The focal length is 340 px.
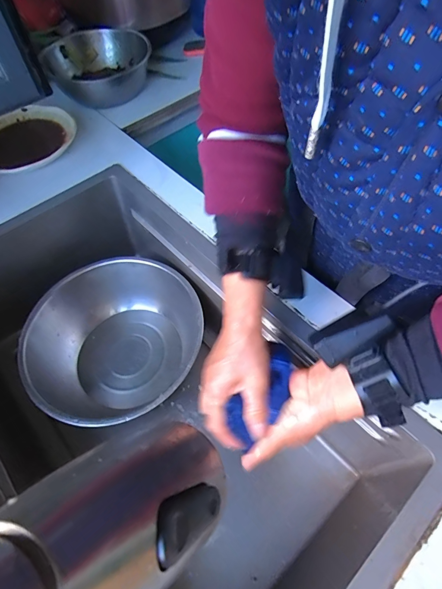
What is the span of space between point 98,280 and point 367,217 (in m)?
0.542

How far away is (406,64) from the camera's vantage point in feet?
0.485

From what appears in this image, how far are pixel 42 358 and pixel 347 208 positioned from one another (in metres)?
0.550

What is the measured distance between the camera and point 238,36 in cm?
25.0

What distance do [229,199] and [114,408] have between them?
0.424 meters

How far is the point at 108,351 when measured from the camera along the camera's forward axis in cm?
64.9

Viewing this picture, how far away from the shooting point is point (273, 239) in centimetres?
35.8

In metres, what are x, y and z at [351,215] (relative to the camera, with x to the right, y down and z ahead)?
(0.082, -0.049, 0.213)

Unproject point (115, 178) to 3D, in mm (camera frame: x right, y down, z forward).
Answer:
(-186, -204, 599)

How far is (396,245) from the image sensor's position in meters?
0.203

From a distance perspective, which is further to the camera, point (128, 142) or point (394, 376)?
point (128, 142)

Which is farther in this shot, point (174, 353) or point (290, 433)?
point (174, 353)

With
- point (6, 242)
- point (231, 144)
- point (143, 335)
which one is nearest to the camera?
point (231, 144)

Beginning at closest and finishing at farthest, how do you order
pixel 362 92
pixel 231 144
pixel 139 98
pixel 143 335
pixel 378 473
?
pixel 362 92, pixel 231 144, pixel 378 473, pixel 143 335, pixel 139 98

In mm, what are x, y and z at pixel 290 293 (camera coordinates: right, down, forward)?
(76, -1, 372)

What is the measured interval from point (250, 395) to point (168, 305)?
361 millimetres

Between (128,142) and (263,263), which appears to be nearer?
(263,263)

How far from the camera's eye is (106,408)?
1.899ft

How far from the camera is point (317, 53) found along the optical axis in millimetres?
170

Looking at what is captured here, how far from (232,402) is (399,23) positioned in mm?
307

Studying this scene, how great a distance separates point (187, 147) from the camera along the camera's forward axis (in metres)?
1.172

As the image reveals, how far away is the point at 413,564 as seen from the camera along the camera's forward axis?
0.297 metres
